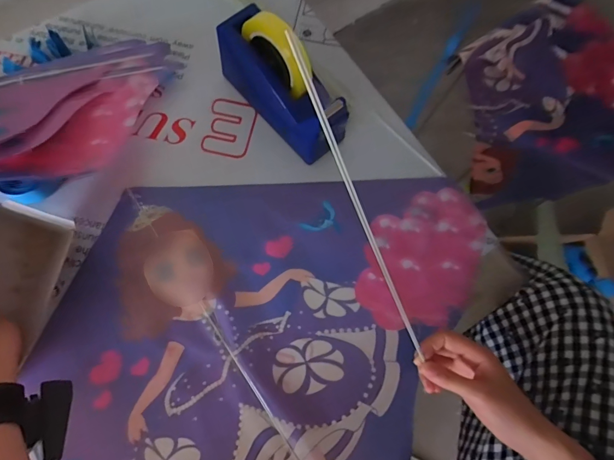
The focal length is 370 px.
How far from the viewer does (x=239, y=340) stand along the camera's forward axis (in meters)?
0.452

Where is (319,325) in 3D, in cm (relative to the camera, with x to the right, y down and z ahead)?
(1.4, 12.2, 47.2)

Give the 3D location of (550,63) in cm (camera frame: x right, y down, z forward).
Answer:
(47.7, -32.8, 76.7)

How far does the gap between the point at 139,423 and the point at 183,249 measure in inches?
8.36

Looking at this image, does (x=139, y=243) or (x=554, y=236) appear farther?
(x=554, y=236)

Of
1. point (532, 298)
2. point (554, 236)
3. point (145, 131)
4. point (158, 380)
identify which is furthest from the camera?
point (554, 236)

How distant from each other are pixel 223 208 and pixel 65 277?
0.221m

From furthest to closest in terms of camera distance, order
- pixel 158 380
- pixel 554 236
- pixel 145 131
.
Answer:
pixel 554 236, pixel 145 131, pixel 158 380

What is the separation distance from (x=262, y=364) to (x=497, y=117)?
21.82 inches

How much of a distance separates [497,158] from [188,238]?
56.0 cm

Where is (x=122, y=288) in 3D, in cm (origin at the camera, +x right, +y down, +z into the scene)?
(-24.1, 7.7, 46.3)

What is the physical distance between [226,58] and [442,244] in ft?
1.297

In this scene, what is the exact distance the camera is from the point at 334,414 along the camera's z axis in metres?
0.443

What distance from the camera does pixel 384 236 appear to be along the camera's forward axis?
51.3 centimetres

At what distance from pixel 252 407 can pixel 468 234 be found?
1.196ft

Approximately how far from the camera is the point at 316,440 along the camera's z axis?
1.410 ft

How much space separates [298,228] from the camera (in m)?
0.508

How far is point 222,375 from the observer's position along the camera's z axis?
442 millimetres

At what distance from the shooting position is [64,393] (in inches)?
13.39

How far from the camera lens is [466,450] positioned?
1.576 ft

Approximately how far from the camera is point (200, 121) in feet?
1.779

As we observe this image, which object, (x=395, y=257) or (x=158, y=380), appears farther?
(x=395, y=257)

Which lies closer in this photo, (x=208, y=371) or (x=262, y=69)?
(x=208, y=371)
